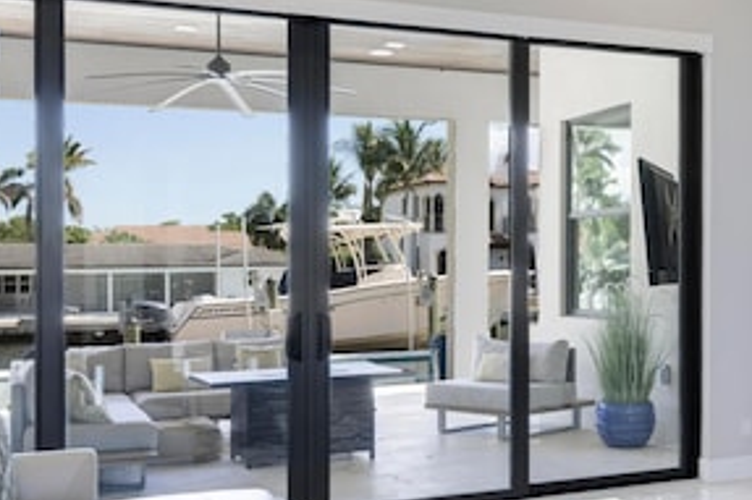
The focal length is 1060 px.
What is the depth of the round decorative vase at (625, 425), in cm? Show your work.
Opposite edges: (595, 425), (655, 425)
Physical size ≈ 34.1 cm
Size in pixels = 655 - 595 = 60 px
Depth = focal length · physical size / size in pixels = 1060 · 34.1 / 60 = 602.4 cm
